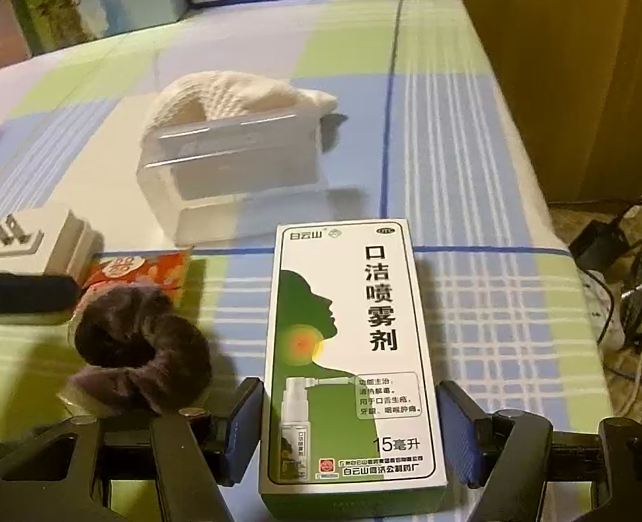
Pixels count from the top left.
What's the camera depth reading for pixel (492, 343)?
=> 7.5 inches
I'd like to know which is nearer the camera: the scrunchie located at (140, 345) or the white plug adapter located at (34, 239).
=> The scrunchie
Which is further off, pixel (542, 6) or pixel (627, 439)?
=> Pixel (542, 6)
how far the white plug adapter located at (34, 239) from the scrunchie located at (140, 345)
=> 3.8 inches
